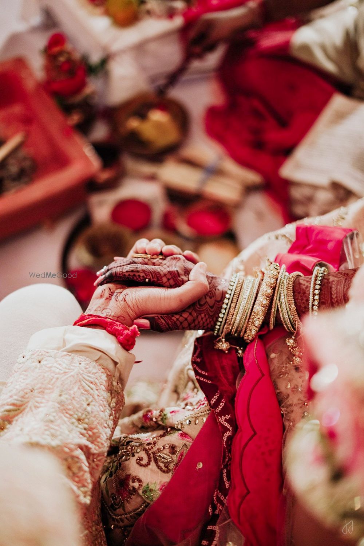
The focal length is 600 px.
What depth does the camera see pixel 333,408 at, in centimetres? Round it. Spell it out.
Forty centimetres
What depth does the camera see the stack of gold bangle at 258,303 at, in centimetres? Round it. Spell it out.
Fifty-five centimetres
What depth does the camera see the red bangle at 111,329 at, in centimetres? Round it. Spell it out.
Fifty-one centimetres
